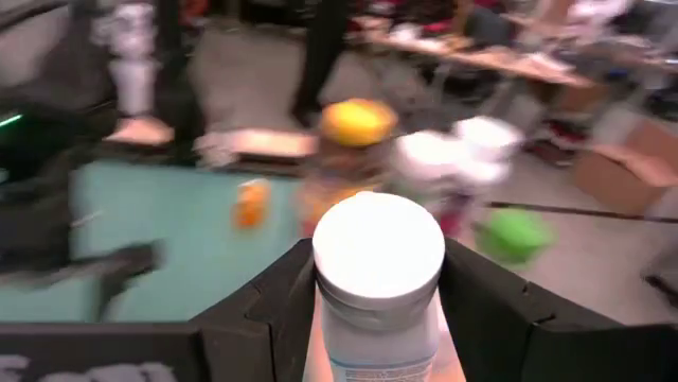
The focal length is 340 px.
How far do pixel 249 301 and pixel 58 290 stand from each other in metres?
0.460

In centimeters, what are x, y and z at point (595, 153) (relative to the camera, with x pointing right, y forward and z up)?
(212.7, 282.6, 33.3)

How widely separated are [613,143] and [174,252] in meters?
3.826

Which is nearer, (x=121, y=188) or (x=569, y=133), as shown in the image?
(x=121, y=188)

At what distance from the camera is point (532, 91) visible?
9.962ft

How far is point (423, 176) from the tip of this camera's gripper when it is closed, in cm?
20.8

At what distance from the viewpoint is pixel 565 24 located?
9.403 feet

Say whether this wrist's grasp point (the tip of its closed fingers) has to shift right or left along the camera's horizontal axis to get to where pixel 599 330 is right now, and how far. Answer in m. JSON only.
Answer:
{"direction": "right", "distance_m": 0.024}

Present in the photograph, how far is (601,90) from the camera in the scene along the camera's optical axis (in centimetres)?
305.7

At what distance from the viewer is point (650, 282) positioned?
216.1cm

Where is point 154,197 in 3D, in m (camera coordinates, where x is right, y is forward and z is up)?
(-0.292, 0.535, -0.007)

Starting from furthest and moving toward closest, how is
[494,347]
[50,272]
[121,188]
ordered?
[121,188] → [50,272] → [494,347]

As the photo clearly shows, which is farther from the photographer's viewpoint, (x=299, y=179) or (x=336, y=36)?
(x=336, y=36)

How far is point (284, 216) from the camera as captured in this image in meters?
0.573

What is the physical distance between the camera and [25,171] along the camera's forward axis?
262 millimetres

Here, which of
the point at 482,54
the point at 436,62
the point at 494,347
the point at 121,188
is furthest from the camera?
the point at 436,62

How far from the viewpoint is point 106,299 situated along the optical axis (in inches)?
11.53

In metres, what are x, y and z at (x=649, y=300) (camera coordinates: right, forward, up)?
(1.840, 2.019, -0.637)

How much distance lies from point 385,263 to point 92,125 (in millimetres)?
333

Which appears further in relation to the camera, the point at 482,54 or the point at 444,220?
the point at 482,54

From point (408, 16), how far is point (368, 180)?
232.2 centimetres

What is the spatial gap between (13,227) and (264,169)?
1.385 ft

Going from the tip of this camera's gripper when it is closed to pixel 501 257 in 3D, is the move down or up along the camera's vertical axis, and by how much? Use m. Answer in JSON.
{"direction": "down", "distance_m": 0.033}

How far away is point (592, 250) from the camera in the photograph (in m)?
2.281

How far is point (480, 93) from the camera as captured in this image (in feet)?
10.320

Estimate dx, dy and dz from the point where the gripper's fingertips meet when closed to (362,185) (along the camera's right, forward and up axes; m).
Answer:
(0.008, 0.177, 0.025)

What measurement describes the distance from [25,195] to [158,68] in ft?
0.917
